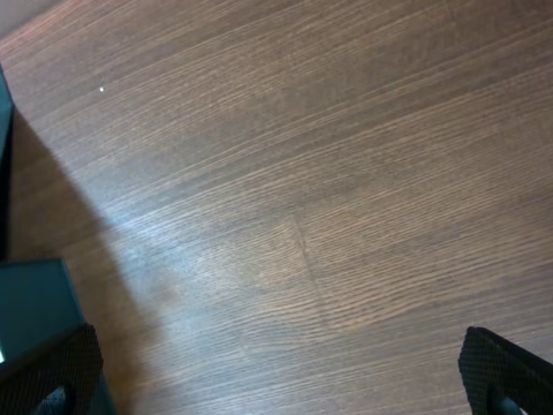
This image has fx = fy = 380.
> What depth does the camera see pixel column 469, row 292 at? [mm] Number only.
269
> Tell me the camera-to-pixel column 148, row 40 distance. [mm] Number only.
342
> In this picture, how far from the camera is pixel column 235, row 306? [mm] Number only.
314
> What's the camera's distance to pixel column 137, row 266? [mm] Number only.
338
